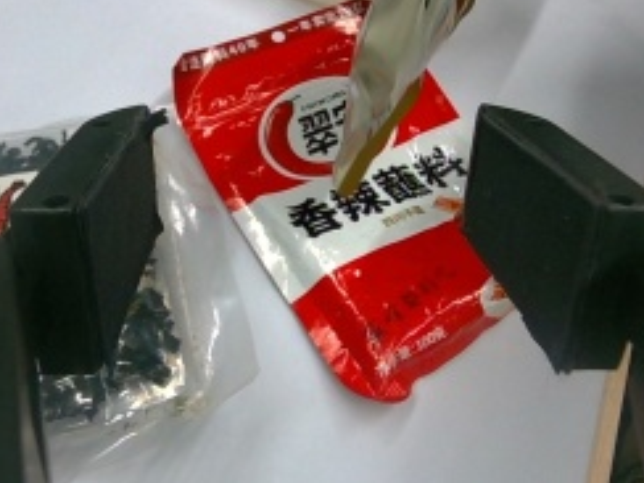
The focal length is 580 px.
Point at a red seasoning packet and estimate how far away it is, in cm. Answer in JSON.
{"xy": [381, 275], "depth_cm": 26.9}
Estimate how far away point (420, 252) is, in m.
0.281
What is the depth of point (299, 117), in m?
0.338
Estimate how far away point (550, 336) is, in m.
0.083
